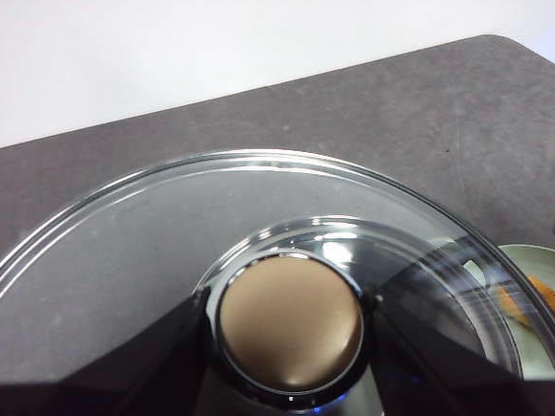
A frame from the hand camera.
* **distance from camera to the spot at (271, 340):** 10 cm
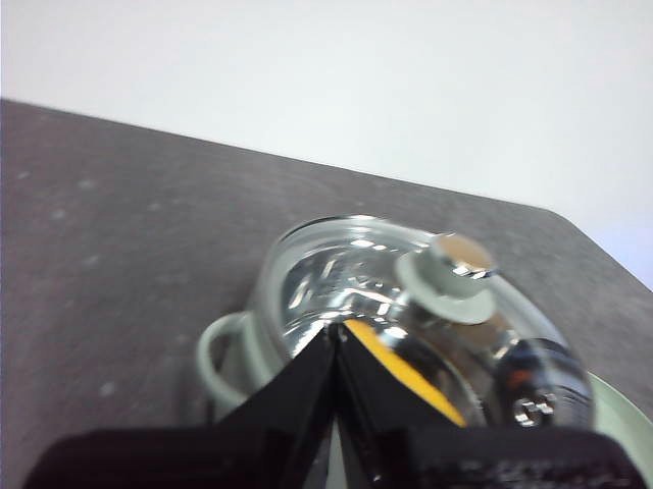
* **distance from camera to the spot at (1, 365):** 34 cm
